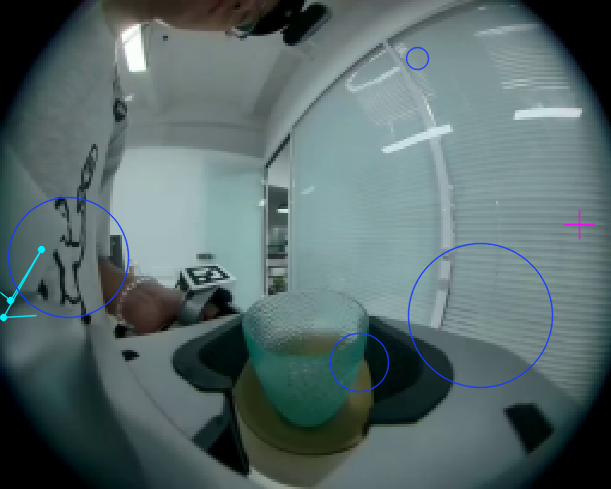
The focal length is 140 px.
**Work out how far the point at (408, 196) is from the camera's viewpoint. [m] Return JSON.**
{"result_m": 0.457}

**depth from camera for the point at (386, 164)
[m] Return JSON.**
{"result_m": 0.521}

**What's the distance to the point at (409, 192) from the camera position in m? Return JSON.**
{"result_m": 0.454}

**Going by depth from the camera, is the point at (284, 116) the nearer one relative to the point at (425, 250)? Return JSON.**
{"result": false}

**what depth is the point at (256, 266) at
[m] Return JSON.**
{"result_m": 1.864}

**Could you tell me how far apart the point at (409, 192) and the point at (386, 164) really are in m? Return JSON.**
{"result_m": 0.165}

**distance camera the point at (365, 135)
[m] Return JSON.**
{"result_m": 0.587}

